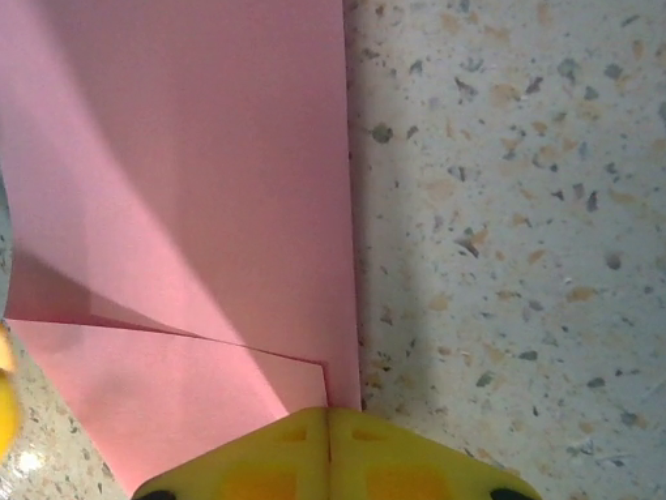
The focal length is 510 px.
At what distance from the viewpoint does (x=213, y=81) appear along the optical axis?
10.2cm

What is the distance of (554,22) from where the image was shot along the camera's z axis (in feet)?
0.25

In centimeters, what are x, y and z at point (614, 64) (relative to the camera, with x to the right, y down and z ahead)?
(4.0, -2.7, 7.3)

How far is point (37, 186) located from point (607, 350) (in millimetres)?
133

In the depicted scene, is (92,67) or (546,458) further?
(92,67)

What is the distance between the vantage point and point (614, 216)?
7.5 cm

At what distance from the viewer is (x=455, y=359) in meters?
0.09

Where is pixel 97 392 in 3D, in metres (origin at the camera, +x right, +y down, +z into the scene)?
(-0.058, 0.035, 0.125)

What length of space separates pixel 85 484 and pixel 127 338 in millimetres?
46

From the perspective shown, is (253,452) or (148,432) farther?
(148,432)

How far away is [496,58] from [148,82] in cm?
7.3

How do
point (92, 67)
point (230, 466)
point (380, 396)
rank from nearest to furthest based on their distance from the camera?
point (230, 466)
point (380, 396)
point (92, 67)

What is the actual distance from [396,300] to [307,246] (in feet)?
0.06

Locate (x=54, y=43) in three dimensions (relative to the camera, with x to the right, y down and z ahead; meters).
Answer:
(-0.068, -0.051, 0.123)

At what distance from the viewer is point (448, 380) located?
0.286ft

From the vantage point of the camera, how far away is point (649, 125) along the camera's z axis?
7.2 cm

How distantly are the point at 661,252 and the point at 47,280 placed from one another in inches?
5.28

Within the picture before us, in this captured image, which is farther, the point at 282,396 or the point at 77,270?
the point at 77,270

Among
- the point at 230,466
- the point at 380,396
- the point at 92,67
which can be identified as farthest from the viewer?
the point at 92,67

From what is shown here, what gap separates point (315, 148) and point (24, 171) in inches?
3.44

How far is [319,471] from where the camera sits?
68 mm

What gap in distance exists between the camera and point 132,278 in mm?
116

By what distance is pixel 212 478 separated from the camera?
0.07 meters
